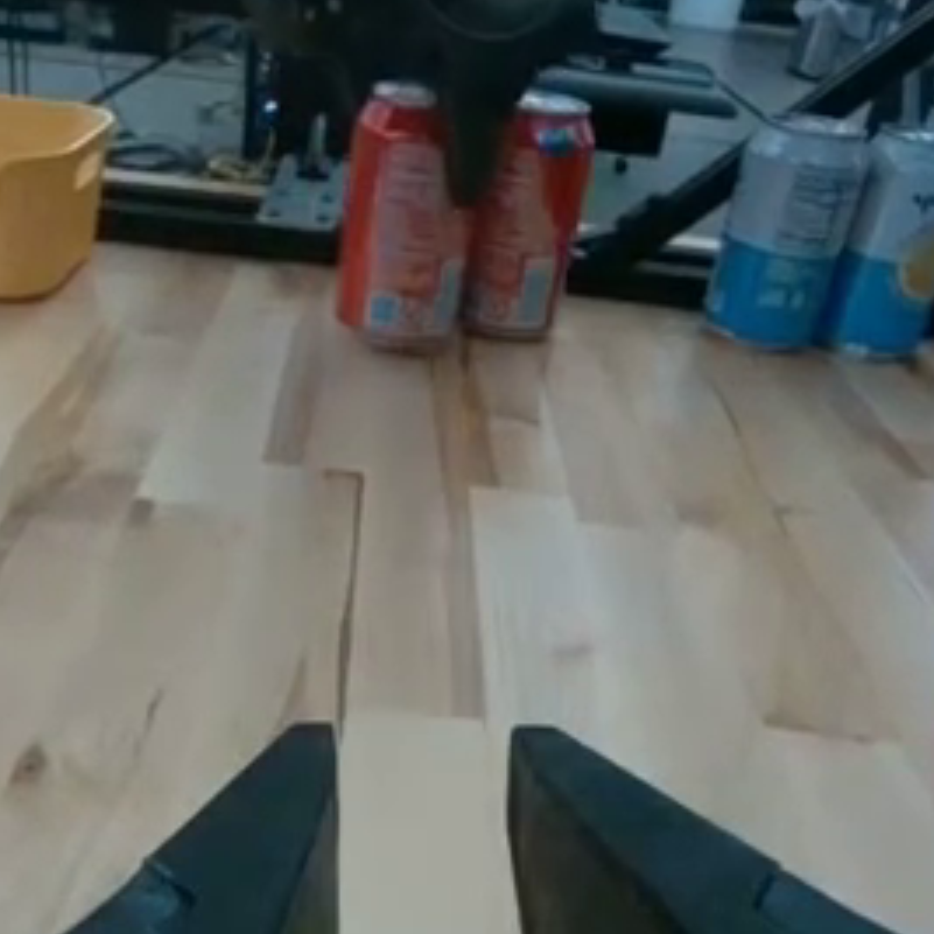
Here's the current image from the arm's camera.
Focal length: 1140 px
Query: After releasing the red can at pixel (x=529, y=211), which way in the camera image should the wrist move to get to the bluish can at pixel (x=799, y=183), right or left?
Result: right
Query: Nudge the red can at pixel (x=529, y=211) a little leftward in the picture: are the silver soda can at pixel (x=925, y=180) and the red can at pixel (x=529, y=211) then closer together or further apart?
Result: further apart
Query: If this photo were printed across a two-page spread, which page would the silver soda can at pixel (x=925, y=180) be on, right or left?
Result: right
